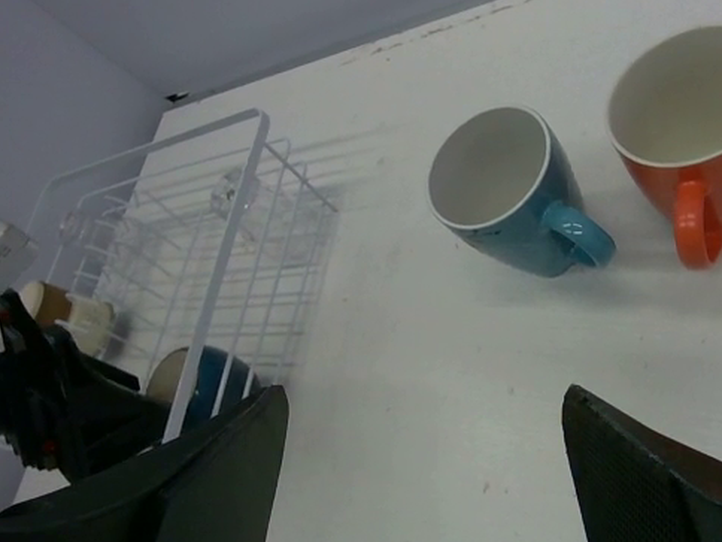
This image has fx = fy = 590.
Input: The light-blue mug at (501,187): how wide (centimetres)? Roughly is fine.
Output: 7 centimetres
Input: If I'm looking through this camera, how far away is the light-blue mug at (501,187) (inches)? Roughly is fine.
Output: 15 inches
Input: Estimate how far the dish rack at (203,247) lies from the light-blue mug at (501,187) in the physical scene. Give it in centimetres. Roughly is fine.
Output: 41 centimetres
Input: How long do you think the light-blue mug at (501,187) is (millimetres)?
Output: 110 millimetres
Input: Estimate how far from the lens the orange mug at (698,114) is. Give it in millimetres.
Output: 310 millimetres
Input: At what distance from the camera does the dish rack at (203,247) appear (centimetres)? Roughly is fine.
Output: 66 centimetres
